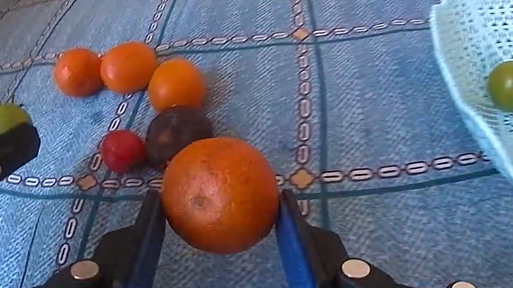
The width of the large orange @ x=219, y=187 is 4 centimetres.
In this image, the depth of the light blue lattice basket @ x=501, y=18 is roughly 19 centimetres.
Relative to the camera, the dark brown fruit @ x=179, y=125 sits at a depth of 20 centimetres.
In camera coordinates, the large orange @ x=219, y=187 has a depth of 10 centimetres.
